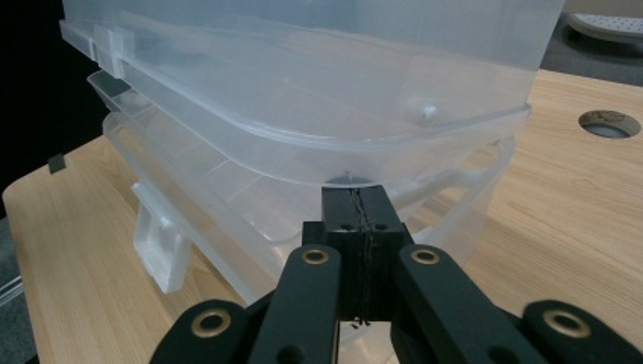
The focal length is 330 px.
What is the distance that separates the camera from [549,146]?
1.078ft

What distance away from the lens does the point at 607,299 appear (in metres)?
0.219

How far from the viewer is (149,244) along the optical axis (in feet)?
0.786

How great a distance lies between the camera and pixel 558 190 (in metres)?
0.289

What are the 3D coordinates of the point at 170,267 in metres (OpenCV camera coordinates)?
(-0.098, 0.056, 0.215)

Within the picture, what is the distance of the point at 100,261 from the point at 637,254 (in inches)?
17.96

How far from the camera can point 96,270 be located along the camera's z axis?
1.040ft

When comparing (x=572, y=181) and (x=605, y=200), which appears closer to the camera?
(x=605, y=200)

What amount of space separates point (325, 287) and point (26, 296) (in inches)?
15.03

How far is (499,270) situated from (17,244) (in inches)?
19.18

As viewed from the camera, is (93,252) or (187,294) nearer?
(187,294)

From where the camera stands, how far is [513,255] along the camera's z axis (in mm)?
253

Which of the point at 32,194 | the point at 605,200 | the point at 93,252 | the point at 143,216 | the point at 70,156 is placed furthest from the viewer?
the point at 70,156

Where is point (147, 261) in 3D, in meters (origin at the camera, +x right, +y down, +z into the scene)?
(-0.125, 0.058, 0.237)

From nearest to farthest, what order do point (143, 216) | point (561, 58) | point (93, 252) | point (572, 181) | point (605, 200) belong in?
point (143, 216) < point (605, 200) < point (572, 181) < point (93, 252) < point (561, 58)

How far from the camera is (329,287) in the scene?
6.3 cm

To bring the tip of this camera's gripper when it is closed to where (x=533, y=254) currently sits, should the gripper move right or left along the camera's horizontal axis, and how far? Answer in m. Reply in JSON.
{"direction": "right", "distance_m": 0.154}

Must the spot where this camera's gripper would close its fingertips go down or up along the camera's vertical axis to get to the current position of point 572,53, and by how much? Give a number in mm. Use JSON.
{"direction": "up", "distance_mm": 595}

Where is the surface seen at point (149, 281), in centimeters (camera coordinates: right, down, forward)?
(-15.5, 9.0, 29.6)

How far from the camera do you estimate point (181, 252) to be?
21.4 cm

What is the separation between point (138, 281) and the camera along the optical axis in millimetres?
299

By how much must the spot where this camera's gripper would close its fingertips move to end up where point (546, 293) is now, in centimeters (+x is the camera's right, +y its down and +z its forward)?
(14.9, 7.2, 11.6)

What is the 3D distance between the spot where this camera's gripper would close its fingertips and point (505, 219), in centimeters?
22.3

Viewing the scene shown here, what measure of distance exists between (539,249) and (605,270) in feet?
0.135

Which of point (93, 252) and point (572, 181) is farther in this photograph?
point (93, 252)

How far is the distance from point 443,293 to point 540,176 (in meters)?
0.304
